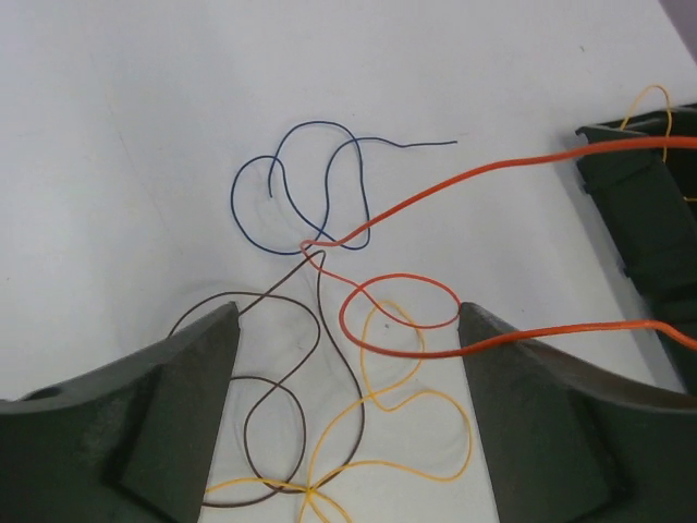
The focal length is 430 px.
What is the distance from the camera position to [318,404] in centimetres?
30.1

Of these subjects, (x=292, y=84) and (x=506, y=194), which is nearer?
(x=292, y=84)

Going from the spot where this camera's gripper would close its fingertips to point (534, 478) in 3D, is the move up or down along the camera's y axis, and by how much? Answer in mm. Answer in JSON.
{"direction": "down", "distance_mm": 29}

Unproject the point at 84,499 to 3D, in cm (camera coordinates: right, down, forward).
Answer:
(-4.3, 3.8, 6.8)

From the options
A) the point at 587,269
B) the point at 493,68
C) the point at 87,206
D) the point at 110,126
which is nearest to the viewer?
the point at 87,206

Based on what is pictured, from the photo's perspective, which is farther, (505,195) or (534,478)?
(505,195)

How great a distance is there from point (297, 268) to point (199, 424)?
0.703ft

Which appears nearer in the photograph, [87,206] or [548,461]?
[548,461]

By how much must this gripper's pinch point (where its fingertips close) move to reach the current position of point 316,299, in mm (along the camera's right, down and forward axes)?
(-25, 8, 173)

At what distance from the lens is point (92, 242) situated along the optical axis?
0.29m

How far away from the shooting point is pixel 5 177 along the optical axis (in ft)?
0.95

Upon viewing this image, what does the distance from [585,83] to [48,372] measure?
56.7cm

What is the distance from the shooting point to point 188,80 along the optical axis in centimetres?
34.7

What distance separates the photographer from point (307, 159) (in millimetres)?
354

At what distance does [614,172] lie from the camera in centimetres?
38.6

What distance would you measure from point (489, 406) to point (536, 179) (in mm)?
347

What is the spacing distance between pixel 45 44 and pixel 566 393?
41.8 cm

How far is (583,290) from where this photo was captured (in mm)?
389

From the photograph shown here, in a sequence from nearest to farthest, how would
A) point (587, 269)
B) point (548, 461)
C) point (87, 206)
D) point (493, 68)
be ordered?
point (548, 461) < point (87, 206) < point (587, 269) < point (493, 68)

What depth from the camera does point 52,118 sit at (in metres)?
0.31

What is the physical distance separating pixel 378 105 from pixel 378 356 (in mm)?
226

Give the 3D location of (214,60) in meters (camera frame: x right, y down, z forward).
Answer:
(-0.118, -0.174, 0.359)

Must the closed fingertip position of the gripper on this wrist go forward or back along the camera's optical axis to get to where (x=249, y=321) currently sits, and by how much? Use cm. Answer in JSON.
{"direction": "forward", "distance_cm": 15.5}

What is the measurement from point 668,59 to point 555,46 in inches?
6.69

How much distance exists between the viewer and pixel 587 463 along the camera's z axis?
0.231 feet

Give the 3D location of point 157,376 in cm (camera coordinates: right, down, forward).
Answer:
(-4.2, 2.4, 9.0)

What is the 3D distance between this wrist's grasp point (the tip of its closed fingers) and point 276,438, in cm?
17.7
